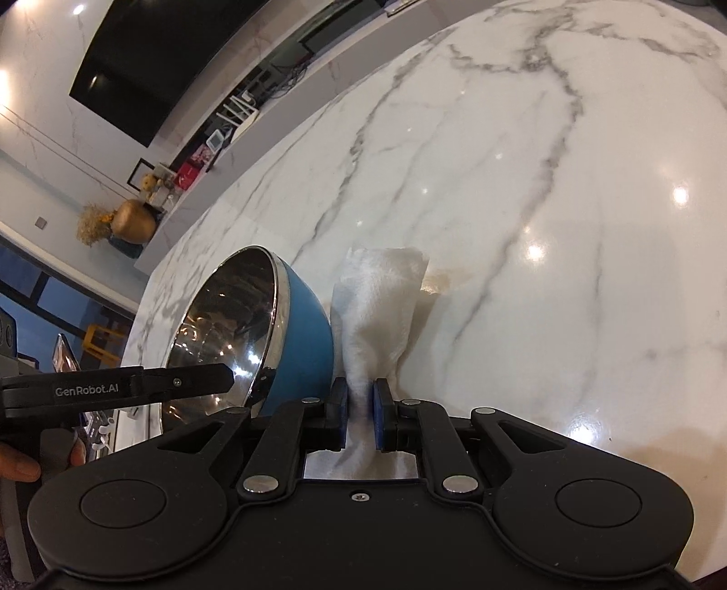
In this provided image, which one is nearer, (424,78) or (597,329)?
(597,329)

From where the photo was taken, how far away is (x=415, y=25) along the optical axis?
0.939 meters

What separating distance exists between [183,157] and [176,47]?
0.764 metres

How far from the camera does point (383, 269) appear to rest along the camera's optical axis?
0.493ft

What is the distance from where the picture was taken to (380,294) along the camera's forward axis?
0.146 metres

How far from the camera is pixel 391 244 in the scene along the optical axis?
21.6cm

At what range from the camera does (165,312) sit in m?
0.516

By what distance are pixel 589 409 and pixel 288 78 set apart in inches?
68.24

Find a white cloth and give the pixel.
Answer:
(379, 309)

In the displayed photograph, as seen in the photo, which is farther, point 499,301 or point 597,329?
point 499,301

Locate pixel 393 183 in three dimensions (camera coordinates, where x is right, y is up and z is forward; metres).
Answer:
(0.024, 0.092, 0.245)

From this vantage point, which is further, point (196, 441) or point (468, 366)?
point (468, 366)

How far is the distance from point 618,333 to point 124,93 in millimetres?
2065

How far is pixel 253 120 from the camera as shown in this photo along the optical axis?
1.352 metres

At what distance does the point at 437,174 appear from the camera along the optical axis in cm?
21.7

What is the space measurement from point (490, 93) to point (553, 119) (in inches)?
2.97

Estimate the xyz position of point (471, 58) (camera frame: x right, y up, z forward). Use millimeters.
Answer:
(110, 249, 261)

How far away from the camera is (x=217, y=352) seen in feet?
0.700
